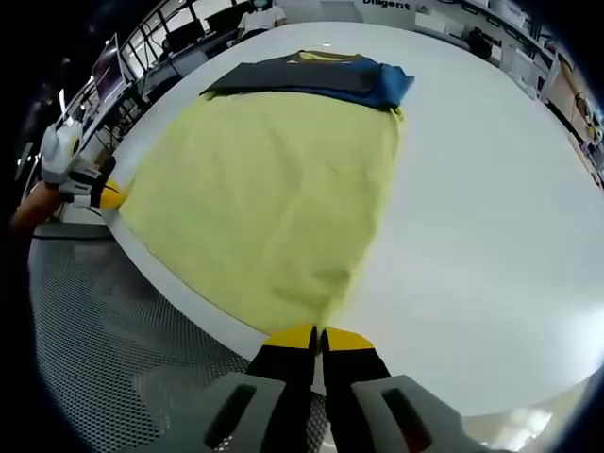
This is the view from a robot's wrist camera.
(1) Guess how far pixel (276, 288) is from the lens. Give it in cm.
Solution: 13.2 centimetres
(2) For pixel (189, 125) and pixel (309, 292), whose distance to the camera is larger?
Solution: pixel (189, 125)
(3) Does the camera see pixel (327, 293) at a greater distance than pixel (356, 350)? (yes/no)
Solution: yes
(4) Of the two, pixel (294, 88) and pixel (360, 289), which is closest to the camera?
Solution: pixel (360, 289)
(5) Please compute the straight-line distance between pixel (294, 88) and pixel (356, 350). Give it in cm.
Solution: 29.7 centimetres
(6) Could you tell me how far apart pixel (309, 292) and pixel (189, 125) really are? Give it in cm.
Solution: 30.4 centimetres
(7) How far do you reckon pixel (276, 288) is from pixel (327, 293)? Give it in cm.
Solution: 3.4 centimetres
